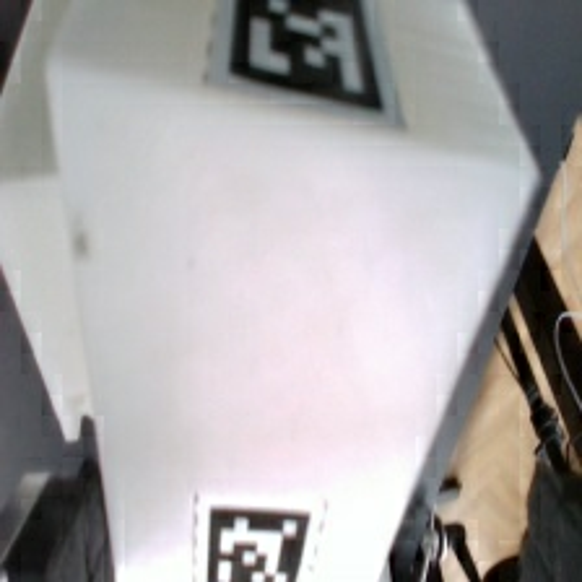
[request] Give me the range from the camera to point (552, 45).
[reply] 256 mm.
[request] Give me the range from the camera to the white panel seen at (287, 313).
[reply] 61 mm.
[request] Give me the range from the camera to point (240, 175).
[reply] 51 mm.
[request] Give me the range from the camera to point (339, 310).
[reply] 61 mm.
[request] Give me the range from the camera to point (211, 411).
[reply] 69 mm.
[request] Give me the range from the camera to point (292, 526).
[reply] 86 mm.
